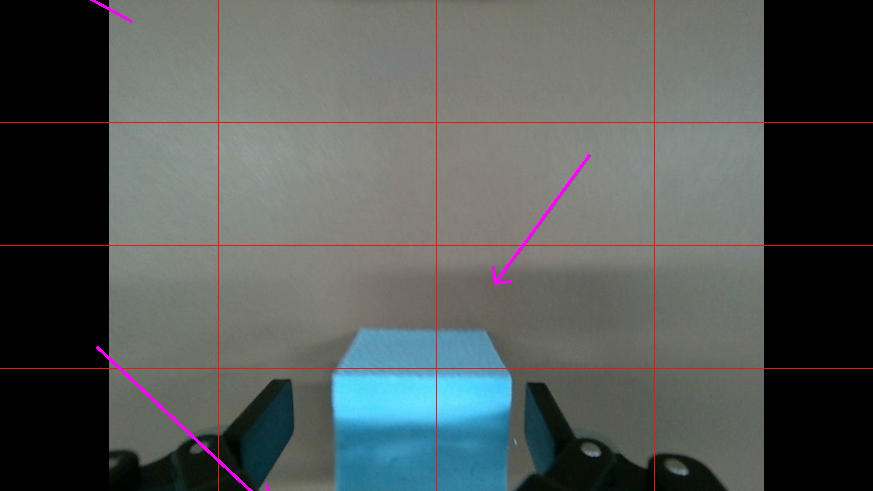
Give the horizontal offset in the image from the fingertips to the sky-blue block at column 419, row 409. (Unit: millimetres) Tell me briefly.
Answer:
Something like 4 millimetres right.
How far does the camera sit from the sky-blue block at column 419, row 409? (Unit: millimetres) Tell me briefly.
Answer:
130 millimetres from the camera.
